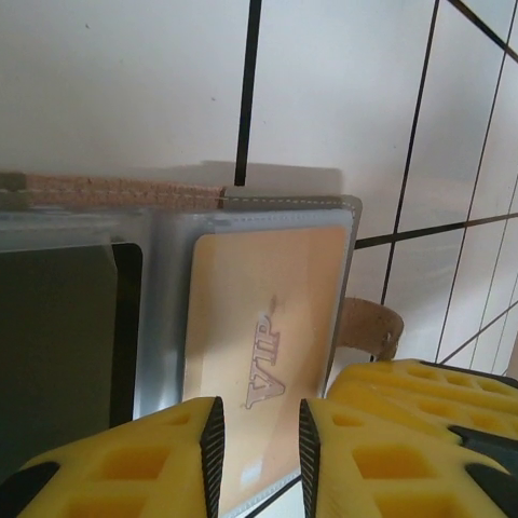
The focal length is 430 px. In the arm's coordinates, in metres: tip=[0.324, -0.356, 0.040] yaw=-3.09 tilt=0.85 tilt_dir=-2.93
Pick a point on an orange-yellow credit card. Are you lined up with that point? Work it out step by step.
Orange-yellow credit card: pixel (269, 312)
Going straight down, the gripper lands at: (207, 384)
Offset right in the image ~ 0.022 m
Offset up in the image ~ 0.012 m
Image right, in the arm's axes = (cos(yaw), sin(yaw)) = (cos(-3.09), sin(-3.09)) = (-0.999, -0.052)
Image up, in the arm's axes = (-sin(yaw), cos(yaw)) = (0.052, -0.999)
Move = offset right * image right + offset up * image up = 0.022 * (-0.999, -0.052) + 0.012 * (0.052, -0.999) = (-0.021, -0.013) m
Goal = tip + move = (0.324, -0.356) + (-0.021, -0.013) = (0.303, -0.369) m
Distance to move = sqrt((-0.021)**2 + (-0.013)**2) = 0.025 m
Lined up (within 0.02 m)? 0.025 >= 0.02, so no
